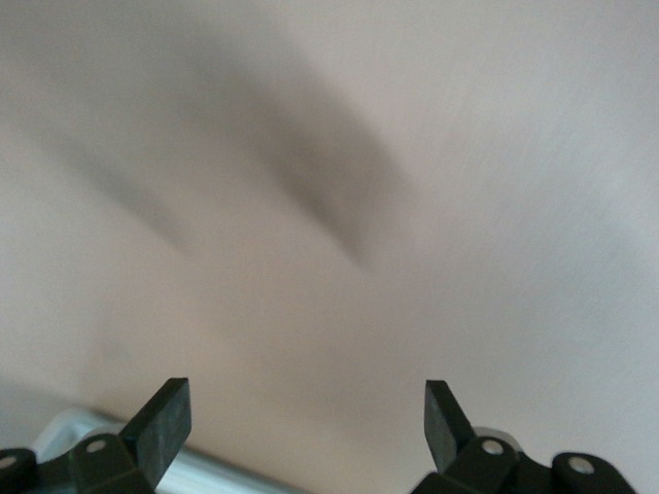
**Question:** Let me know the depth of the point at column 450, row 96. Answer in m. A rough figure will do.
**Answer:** 0.16m

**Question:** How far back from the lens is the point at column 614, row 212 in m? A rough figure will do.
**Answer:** 0.18m

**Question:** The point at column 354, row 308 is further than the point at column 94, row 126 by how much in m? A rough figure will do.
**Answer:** 0.04m

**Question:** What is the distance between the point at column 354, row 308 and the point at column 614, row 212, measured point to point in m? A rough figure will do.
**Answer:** 0.13m

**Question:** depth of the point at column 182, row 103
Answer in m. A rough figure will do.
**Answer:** 0.18m

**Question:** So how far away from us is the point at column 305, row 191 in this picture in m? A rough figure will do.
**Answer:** 0.19m

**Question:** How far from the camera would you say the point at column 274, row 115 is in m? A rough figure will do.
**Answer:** 0.17m

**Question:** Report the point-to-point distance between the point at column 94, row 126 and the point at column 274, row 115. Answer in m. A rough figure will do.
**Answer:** 0.09m

